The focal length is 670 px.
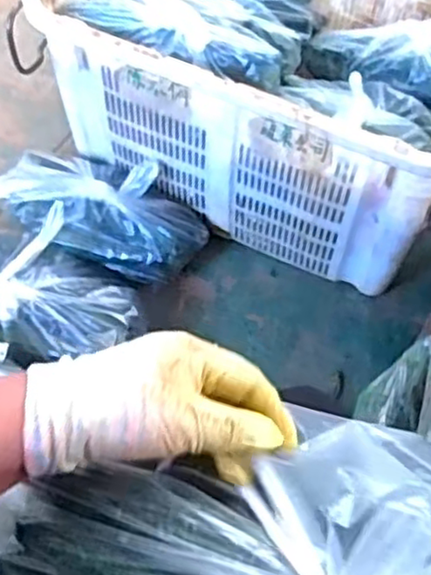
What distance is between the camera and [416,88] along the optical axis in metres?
1.062

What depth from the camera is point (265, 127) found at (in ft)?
2.964

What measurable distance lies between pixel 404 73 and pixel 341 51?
0.114m

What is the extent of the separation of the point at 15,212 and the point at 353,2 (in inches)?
27.22

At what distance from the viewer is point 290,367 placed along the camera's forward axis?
3.423 ft

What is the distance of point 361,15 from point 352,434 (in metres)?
1.006

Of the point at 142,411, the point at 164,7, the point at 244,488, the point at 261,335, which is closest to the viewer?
the point at 142,411

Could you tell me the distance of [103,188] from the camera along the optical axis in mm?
1076

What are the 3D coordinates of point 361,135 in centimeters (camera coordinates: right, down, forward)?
(18.1, -18.7, 82.5)

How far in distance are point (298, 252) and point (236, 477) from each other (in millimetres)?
778

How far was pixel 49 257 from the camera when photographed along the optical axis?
1.064 m

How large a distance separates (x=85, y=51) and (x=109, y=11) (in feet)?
0.223

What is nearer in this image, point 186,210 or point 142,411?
point 142,411

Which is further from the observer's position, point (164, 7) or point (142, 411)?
point (164, 7)

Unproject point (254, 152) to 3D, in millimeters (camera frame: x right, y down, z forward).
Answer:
(56, -193, 958)

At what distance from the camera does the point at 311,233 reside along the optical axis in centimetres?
105.5

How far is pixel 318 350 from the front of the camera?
1059mm

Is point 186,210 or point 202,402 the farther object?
point 186,210

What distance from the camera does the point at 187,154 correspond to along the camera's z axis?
102.9 cm

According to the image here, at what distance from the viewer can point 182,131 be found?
99.4 cm

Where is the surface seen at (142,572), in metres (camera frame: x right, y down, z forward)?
(-0.037, 0.146, 0.345)

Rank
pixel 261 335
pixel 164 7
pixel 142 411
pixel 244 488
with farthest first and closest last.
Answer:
pixel 261 335, pixel 164 7, pixel 244 488, pixel 142 411

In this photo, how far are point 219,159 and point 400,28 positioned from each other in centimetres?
38.8
